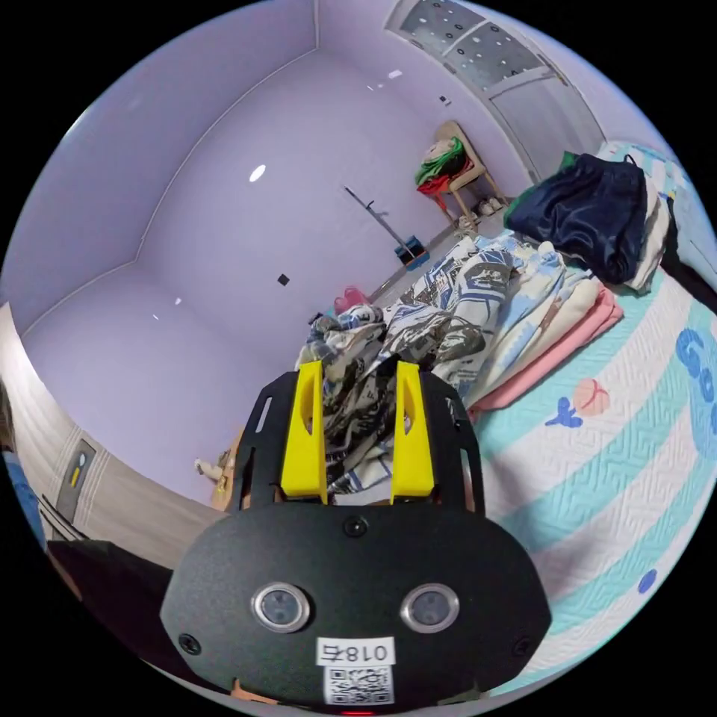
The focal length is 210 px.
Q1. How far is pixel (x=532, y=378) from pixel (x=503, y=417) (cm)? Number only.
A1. 6.6

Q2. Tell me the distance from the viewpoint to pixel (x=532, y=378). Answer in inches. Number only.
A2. 8.8

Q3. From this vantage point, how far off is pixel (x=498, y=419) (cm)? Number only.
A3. 24.9

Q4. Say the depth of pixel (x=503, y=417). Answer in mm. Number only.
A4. 244

